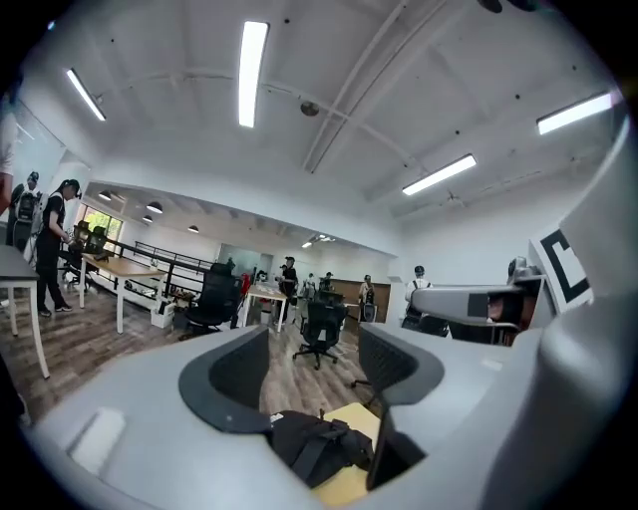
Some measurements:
What is the distance between the camera and pixel (187,323)? Roughly is fine. The camera is 182 cm from pixel (187,323).
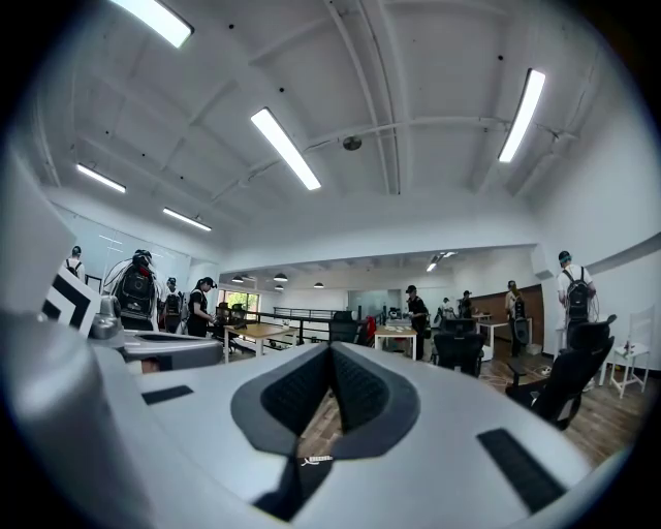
What is the distance between the camera and pixel (341,334)? Roughly is fine. The camera is 242 cm from pixel (341,334).
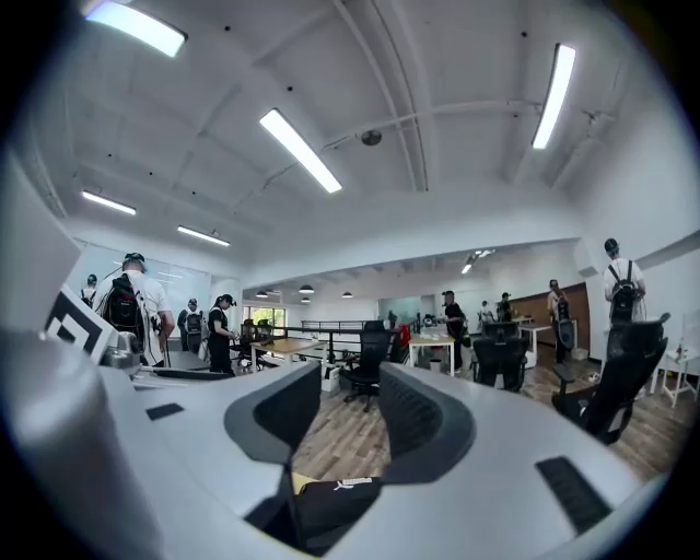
What is the distance between the camera and pixel (490,360)? Roughly is fine. The camera is 124 cm from pixel (490,360).
